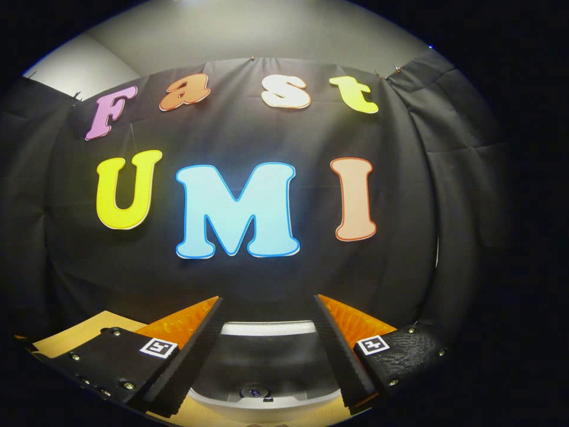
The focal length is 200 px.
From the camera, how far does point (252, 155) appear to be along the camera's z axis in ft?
1.77

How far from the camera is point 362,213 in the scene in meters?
0.58

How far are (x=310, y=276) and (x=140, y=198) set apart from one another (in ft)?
1.99

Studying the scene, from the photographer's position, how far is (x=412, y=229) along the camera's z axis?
597 millimetres

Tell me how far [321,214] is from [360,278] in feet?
0.93

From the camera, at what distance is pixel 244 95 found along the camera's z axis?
1.832 ft

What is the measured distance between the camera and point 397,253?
1.931 feet

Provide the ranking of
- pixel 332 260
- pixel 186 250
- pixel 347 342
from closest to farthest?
pixel 347 342 < pixel 186 250 < pixel 332 260

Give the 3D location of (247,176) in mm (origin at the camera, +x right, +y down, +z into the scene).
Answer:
(-106, -122, 532)

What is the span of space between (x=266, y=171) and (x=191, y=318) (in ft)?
1.60

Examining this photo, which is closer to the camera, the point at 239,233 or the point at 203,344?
the point at 203,344

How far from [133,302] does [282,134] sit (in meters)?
0.85

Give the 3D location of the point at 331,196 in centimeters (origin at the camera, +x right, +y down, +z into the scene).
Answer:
(14.5, -6.1, 56.7)

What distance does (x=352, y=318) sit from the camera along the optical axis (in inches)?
4.32

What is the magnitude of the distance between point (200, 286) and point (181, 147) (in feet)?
1.65

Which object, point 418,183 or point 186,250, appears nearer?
point 186,250

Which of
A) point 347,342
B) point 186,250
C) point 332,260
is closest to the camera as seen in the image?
point 347,342

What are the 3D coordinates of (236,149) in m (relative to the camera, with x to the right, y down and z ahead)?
(-0.143, -0.222, 0.537)

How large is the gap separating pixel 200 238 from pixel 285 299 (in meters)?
0.32

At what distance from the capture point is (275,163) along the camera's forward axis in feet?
1.78

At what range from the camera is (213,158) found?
1.727 ft

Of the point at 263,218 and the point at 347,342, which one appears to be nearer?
the point at 347,342

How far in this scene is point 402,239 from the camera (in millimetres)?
593
